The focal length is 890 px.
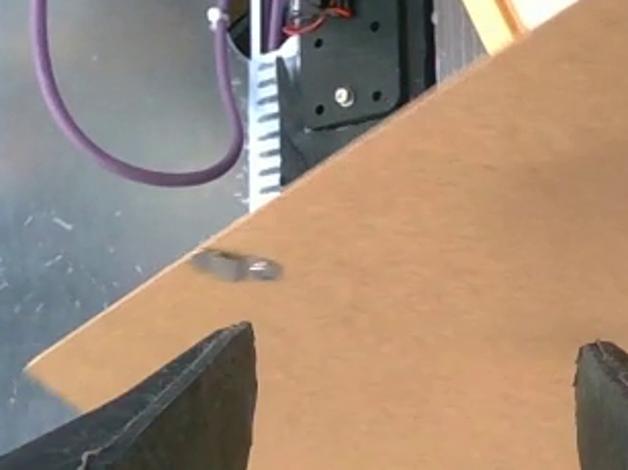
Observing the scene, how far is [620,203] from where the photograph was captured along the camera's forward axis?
0.638ft

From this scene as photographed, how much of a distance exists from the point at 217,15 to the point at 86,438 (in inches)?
19.76

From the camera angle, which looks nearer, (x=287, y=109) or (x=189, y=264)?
(x=189, y=264)

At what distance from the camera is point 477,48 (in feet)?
1.499

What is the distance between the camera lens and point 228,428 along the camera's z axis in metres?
0.132

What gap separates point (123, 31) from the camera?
647 millimetres

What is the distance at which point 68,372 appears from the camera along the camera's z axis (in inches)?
10.69

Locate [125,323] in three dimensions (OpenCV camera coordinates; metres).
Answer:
(-0.052, 0.025, 0.255)

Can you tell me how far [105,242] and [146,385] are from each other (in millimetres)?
525

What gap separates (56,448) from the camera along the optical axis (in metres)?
0.098

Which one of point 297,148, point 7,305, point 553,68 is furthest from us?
point 7,305

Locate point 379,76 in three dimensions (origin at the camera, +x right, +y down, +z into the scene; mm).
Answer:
(37, -86, 485)

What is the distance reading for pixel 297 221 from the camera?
220mm

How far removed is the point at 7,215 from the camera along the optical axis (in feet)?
2.343

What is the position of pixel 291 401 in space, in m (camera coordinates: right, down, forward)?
(-0.006, 0.048, 0.259)

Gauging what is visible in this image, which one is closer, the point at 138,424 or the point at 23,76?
the point at 138,424

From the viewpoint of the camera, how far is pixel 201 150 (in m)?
0.580

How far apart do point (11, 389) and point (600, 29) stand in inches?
23.66

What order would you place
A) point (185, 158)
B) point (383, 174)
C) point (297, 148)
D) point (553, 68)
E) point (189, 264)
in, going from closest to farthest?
point (553, 68) < point (383, 174) < point (189, 264) < point (297, 148) < point (185, 158)

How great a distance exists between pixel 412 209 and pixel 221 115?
0.379m

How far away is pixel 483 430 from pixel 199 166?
1.204 ft

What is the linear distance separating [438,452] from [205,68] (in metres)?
0.386

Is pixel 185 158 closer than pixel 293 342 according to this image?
No
